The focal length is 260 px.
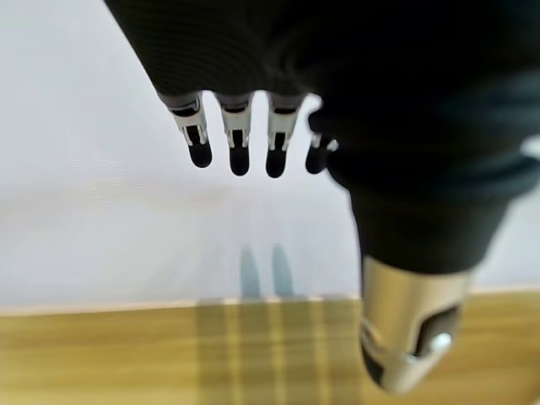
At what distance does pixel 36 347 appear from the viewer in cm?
10.7

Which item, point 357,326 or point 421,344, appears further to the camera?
point 357,326

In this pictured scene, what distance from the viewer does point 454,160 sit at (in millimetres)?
42

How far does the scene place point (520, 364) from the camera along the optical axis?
0.12 m

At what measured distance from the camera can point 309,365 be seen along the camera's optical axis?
0.12 meters

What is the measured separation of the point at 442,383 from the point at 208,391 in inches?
3.93

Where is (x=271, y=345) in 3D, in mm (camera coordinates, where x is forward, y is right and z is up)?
(119, -3, -58)

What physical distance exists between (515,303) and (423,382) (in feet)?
0.23

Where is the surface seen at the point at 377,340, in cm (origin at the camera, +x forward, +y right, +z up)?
(7.2, 2.8, -3.4)

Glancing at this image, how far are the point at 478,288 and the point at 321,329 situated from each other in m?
0.10

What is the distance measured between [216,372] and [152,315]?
1.54 inches

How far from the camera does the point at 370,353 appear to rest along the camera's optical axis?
78mm

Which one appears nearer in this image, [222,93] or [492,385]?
[222,93]

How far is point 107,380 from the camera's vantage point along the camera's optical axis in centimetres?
10.4

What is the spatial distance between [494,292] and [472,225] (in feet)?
0.43

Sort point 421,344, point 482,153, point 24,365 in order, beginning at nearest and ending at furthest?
1. point 482,153
2. point 421,344
3. point 24,365

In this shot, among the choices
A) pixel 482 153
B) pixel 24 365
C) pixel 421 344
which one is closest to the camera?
pixel 482 153

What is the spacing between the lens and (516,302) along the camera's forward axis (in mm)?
136

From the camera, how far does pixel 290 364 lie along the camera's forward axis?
116 mm

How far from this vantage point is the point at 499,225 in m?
0.06

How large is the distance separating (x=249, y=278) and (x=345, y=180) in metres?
0.10

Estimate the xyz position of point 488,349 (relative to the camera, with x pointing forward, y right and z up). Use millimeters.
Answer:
(120, 98, -61)

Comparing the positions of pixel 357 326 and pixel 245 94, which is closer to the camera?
pixel 245 94
